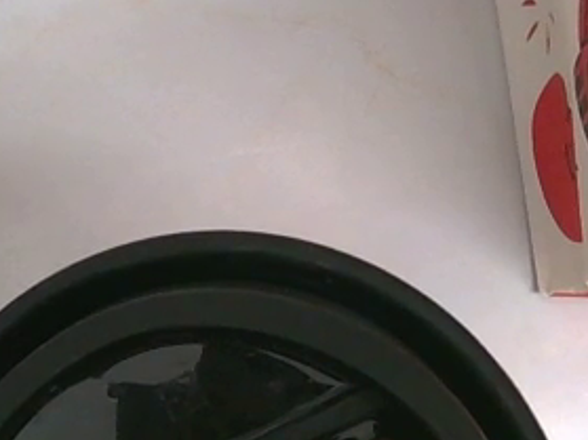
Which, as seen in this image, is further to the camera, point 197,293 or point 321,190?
point 321,190

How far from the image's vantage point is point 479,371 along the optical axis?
3.92 inches

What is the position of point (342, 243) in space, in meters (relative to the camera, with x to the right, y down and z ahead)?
(0.012, 0.006, 0.220)

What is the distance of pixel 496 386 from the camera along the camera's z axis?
0.099 metres

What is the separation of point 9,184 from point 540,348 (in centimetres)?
14.5

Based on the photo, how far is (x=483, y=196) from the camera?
22.6 cm

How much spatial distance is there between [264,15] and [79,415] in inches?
6.35

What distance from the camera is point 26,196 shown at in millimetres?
217

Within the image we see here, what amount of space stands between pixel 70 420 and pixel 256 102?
146mm

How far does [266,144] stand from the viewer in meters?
0.225

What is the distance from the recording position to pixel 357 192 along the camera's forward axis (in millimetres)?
224

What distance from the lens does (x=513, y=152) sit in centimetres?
23.0

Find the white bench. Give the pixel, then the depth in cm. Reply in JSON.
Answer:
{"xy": [159, 1], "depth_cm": 23.2}

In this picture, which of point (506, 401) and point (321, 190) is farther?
point (321, 190)

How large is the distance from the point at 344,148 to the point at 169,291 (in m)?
0.136

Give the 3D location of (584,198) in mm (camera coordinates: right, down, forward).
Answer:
(62, -4, 188)

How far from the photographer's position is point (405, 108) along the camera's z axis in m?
0.230
